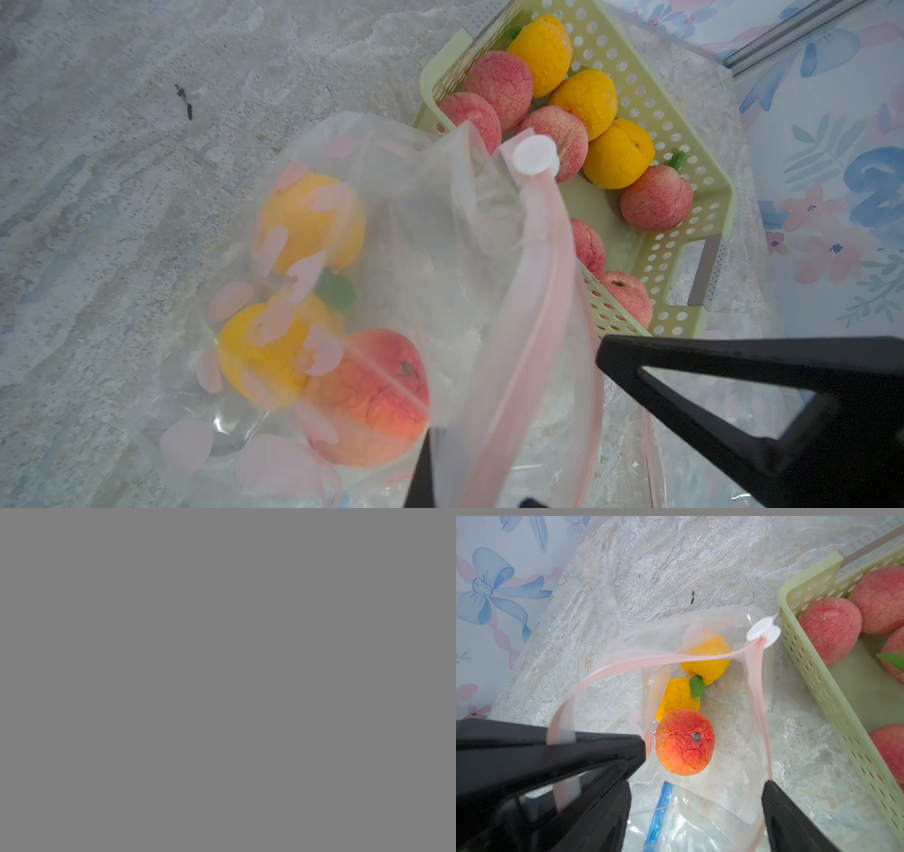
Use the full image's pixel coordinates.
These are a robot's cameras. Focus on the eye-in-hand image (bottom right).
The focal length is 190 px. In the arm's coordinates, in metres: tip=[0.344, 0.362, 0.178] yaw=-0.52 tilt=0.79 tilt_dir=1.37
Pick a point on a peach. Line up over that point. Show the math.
Peach: pixel (685, 742)
Going straight down, the gripper lands at: (735, 761)
Offset right in the image ≈ -0.036 m
Offset up in the image ≈ 0.022 m
Image right, in the arm's axes = (cos(yaw), sin(yaw)) = (cos(-0.52), sin(-0.52)) = (0.868, -0.497)
Image up, in the arm's axes = (-sin(yaw), cos(yaw)) = (0.497, 0.868)
Move = offset right × image right + offset up × image up = -0.036 × (0.868, -0.497) + 0.022 × (0.497, 0.868) = (-0.020, 0.037) m
Target = tip + move = (0.344, 0.362) + (-0.020, 0.037) = (0.324, 0.399) m
Length of the move = √((-0.020)² + 0.037²) = 0.042 m
Lined up already (within 0.02 m)? 0.042 ≥ 0.02, so no
